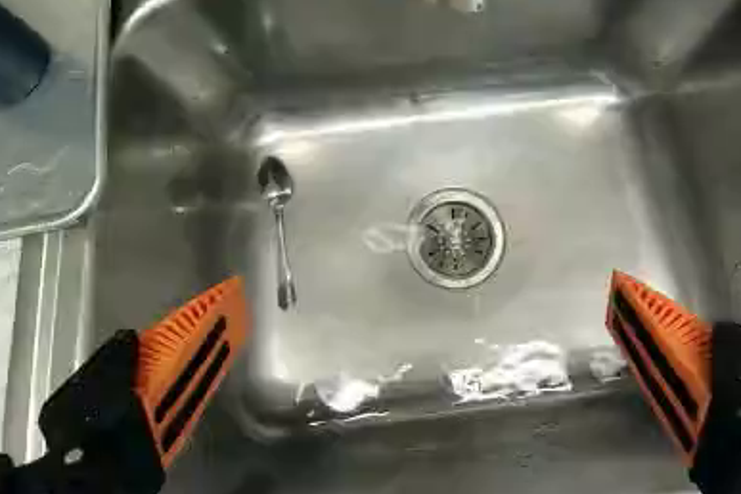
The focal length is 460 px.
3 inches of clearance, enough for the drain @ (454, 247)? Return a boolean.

false

